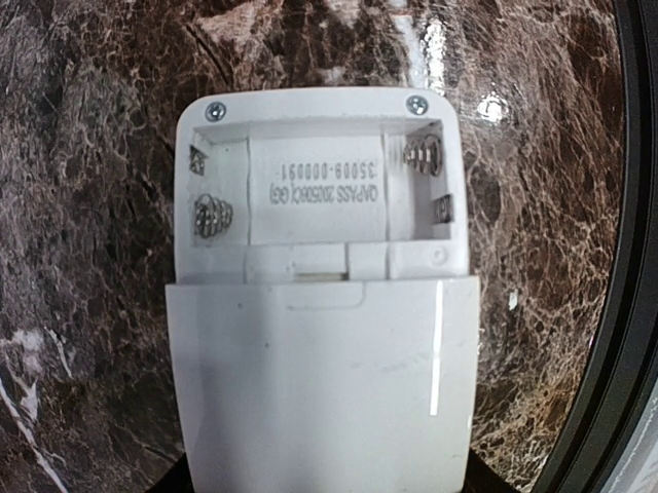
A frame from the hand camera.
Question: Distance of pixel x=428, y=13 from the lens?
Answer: approximately 0.076 m

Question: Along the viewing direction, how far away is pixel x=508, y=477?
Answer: approximately 0.075 m

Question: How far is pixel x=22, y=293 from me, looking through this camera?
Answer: approximately 0.085 m

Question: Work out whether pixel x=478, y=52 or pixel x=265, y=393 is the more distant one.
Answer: pixel x=478, y=52

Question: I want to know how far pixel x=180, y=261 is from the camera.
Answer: approximately 0.061 m

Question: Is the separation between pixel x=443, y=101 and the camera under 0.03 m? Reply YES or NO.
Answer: NO

